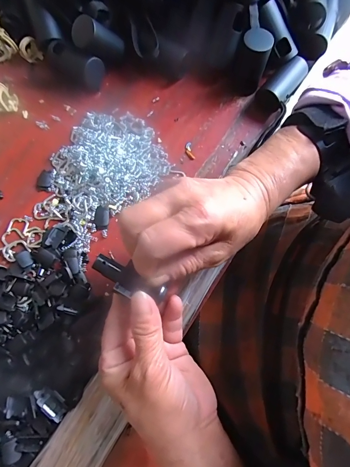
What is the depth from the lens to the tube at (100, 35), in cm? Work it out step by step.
Edges: (73, 22), (122, 56)
True size across the line of sight ≈ 6.3 cm
Apparent size = √((122 − 73)² + (56 − 22)²) = 60 px
Focal length ≈ 300 px
Distance from the camera = focal length × true size / apparent size = 300 × 6.3 / 60 = 31.5 cm
